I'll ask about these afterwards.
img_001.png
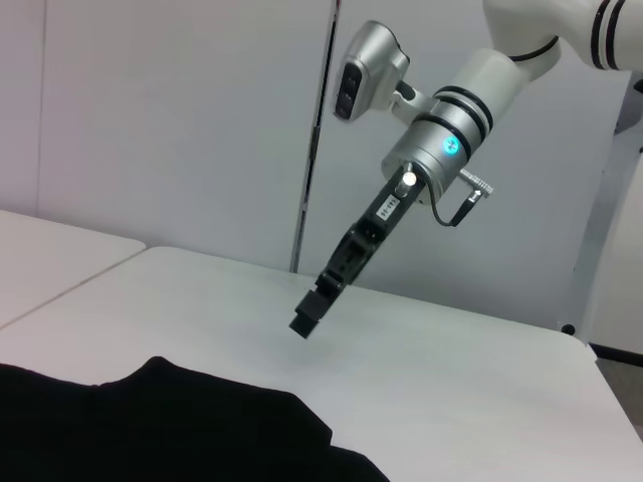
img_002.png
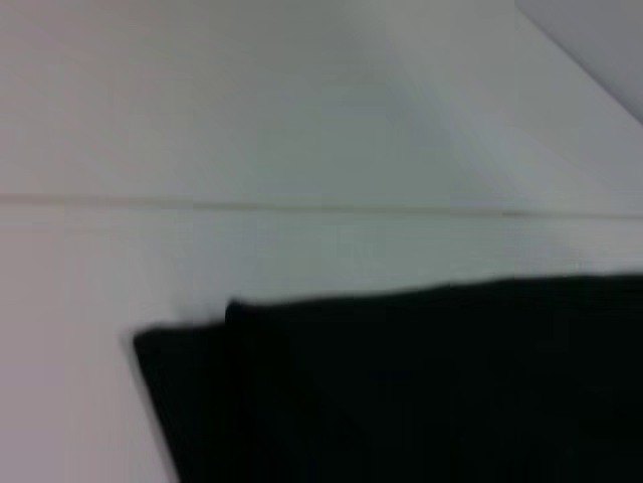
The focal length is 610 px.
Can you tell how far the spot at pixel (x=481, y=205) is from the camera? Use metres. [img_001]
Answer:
0.78 m.
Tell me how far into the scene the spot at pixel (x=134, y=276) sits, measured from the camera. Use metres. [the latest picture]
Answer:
0.31 m.
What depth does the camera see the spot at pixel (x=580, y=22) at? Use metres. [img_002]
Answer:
0.98 m.
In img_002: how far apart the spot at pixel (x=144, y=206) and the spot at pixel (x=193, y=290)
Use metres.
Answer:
0.06 m.
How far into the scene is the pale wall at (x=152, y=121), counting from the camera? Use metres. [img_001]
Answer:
0.81 m.
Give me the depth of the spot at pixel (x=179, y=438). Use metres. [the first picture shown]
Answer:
0.42 m.
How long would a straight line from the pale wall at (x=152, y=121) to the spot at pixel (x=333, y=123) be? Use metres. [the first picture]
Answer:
0.24 m.
